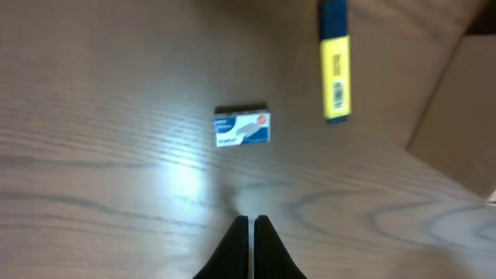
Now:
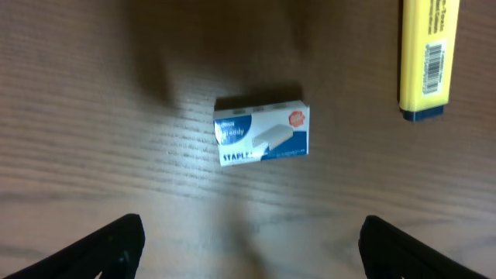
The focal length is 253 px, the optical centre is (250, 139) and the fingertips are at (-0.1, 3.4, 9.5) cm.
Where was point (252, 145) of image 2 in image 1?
[236, 134]
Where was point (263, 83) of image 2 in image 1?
[244, 99]
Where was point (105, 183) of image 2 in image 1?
[143, 156]
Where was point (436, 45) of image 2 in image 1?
[338, 82]
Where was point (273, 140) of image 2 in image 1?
[248, 132]
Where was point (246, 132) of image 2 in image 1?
[232, 126]
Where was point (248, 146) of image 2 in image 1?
[233, 135]
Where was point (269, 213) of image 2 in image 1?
[244, 181]
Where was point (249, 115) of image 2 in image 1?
[235, 117]
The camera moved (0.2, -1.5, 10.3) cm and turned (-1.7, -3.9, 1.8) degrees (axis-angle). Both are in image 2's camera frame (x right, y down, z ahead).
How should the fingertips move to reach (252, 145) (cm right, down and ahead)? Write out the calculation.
In image 1: (236, 134)
Lens distortion: small
Corrected for the turn = (236, 134) rotated by (1.7, 3.9, -1.8) degrees = (253, 127)
Shift in y = 127 - 145 = -18 px
Pixels from centre = 127 - 139 = -12 px
Depth = (focal length * move down - pixels from centre * move ahead) / shift = (253 * (-1.5) - (-12) * 10.3) / (-18) = (-379.5 - (-123.6)) / (-18) = -255.9 / (-18) = 14.2 cm
Right of the camera = (x - centre x) * depth / focal length = (252 - 250) * 14.2 / 253 = 0.1 cm
Down from the camera = (y - centre y) * depth / focal length = (145 - 139) * 14.2 / 253 = 0.3 cm
Offset = (right, down, depth) - fingertips = (0.1, 0.3, 14.2) - (-0.1, 3.4, 9.5) = (0.2, -3.1, 4.7) cm
Would closing now pinch that exact spot? no
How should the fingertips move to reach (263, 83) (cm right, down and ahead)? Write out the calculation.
In image 1: (244, 99)
Lens distortion: small
Corrected for the turn = (244, 99) rotated by (1.7, 3.9, -1.8) degrees = (260, 91)
Shift in y = 91 - 83 = 8 px, too small to triangulate
Depth ≈ 14.4 cm
Right of the camera = (x - centre x) * depth / focal length = (263 - 250) * 14.4 / 253 = 0.7 cm
Down from the camera = (y - centre y) * depth / focal length = (83 - 139) * 14.4 / 253 = -3.2 cm
Offset = (right, down, depth) - fingertips = (0.7, -3.2, 14.4) - (-0.1, 3.4, 9.5) = (0.8, -6.6, 4.9) cm
Would closing now pinch that exact spot? no
